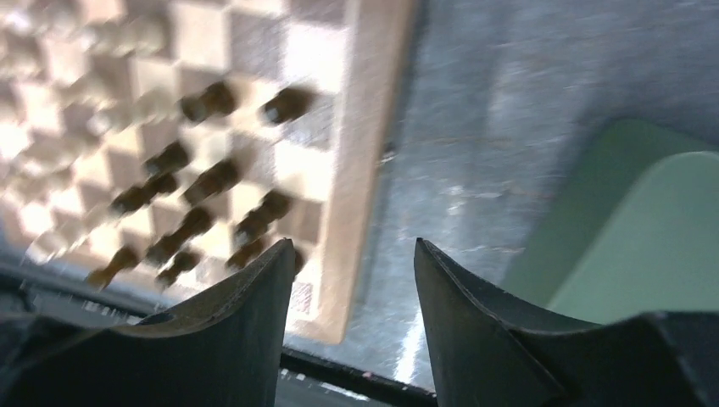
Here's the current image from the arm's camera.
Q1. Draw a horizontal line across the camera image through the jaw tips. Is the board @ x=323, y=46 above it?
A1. yes

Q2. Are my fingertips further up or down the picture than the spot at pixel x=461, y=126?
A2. down

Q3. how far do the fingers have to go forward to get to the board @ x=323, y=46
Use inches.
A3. 3.4

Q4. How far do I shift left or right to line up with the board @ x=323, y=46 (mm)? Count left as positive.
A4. +14

